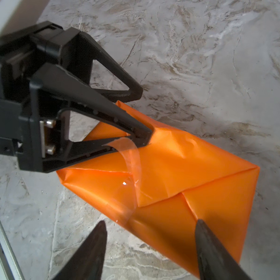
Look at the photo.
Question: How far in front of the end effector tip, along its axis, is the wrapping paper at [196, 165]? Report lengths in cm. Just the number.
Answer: 3.2

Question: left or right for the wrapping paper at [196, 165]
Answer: right

